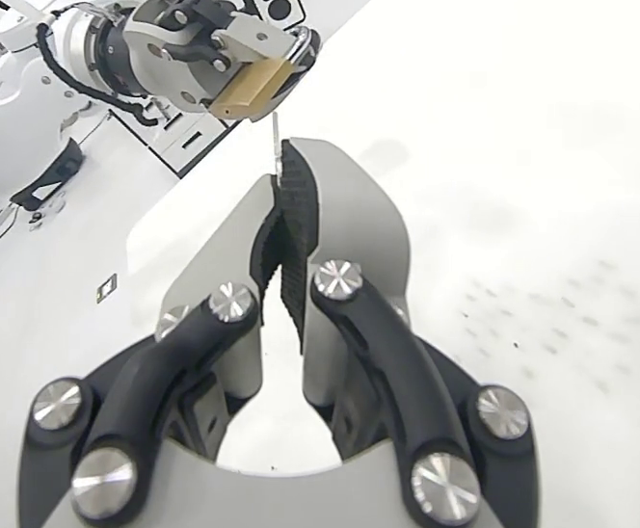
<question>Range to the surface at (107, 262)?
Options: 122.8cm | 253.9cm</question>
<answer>253.9cm</answer>
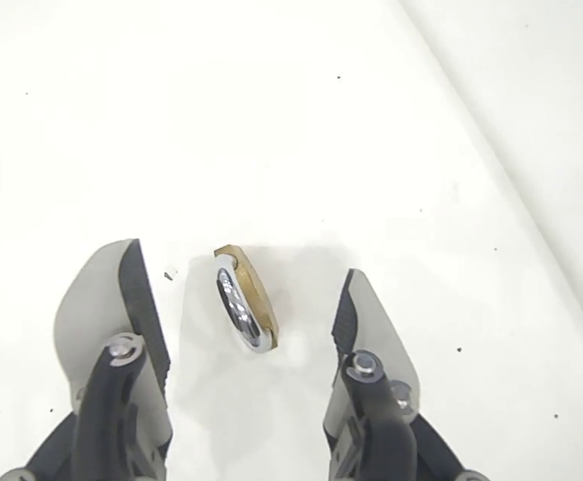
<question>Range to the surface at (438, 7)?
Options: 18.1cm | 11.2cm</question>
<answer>18.1cm</answer>
